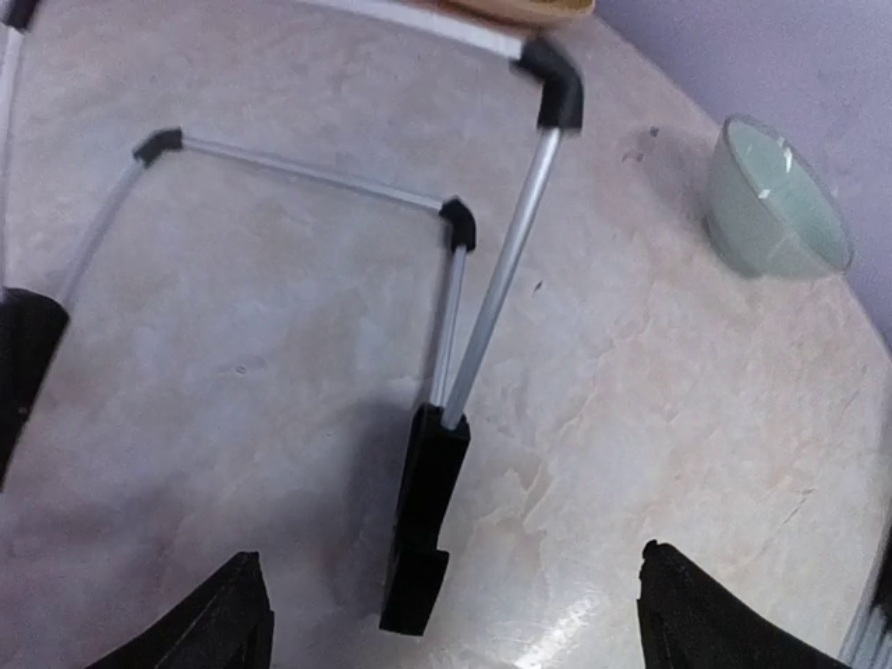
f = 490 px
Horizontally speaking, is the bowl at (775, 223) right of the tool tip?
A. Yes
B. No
A.
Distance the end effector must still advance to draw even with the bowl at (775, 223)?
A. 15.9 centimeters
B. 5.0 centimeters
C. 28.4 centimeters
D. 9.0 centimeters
A.
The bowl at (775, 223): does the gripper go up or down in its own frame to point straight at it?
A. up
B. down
A.
